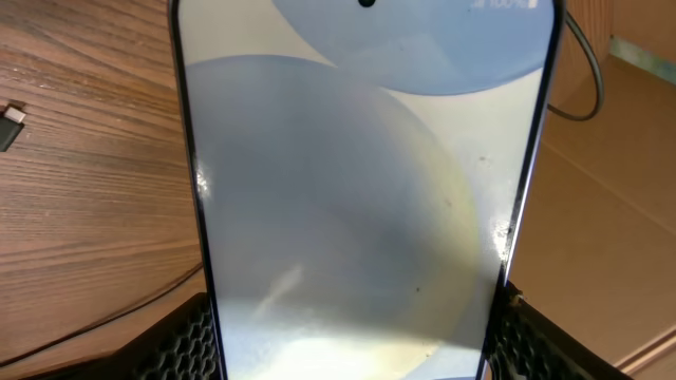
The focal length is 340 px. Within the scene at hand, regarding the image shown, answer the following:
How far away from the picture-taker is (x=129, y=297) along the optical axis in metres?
0.36

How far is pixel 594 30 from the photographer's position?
58.2 centimetres

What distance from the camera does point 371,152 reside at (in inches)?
2.90

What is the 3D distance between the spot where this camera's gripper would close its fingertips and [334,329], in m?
0.005

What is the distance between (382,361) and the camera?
3.69 inches

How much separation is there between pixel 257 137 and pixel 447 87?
4.1cm

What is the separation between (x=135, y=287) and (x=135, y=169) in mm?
161

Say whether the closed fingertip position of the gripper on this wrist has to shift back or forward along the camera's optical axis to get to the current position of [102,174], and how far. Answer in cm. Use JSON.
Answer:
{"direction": "forward", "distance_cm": 15.8}

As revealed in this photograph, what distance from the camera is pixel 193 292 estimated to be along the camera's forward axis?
1.411 ft

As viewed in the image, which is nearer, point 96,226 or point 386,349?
point 386,349

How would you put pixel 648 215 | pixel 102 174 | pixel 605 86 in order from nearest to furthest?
pixel 102 174, pixel 648 215, pixel 605 86

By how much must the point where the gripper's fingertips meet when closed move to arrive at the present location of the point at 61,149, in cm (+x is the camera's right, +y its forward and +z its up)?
(-18.3, 13.0, 6.1)

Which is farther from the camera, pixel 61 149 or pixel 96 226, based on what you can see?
pixel 96 226

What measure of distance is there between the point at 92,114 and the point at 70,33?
0.05m

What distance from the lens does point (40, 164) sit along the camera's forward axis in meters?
0.22

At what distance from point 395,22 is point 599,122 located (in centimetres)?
84.1

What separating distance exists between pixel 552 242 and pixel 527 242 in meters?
0.05

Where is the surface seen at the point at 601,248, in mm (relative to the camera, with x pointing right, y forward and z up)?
(530, 686, -117)

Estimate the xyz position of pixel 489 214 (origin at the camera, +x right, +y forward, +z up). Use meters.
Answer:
(0.034, 0.078, -0.006)

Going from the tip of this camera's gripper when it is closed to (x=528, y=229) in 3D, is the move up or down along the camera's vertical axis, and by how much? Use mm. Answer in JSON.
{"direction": "down", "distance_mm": 54}

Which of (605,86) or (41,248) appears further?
(605,86)

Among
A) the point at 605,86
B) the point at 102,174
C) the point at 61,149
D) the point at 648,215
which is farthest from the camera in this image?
the point at 605,86

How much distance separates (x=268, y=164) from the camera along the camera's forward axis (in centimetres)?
7.5

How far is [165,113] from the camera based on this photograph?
250 millimetres

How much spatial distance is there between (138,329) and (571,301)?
786 mm

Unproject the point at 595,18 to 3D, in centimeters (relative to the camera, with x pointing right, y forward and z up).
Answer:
(41.8, 55.4, 28.1)

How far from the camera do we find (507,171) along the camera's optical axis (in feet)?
0.24
